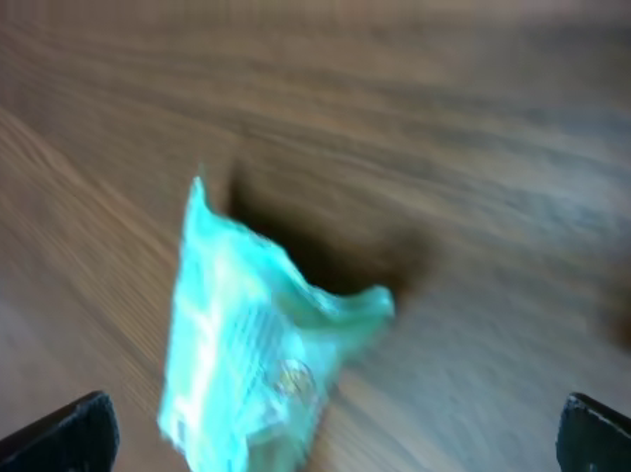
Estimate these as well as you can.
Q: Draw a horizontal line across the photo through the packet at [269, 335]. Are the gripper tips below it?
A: Yes.
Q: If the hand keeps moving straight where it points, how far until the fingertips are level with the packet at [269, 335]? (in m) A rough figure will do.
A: About 0.04 metres, forward only.
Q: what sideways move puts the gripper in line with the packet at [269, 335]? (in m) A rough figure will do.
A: About 0.02 metres left, I think.
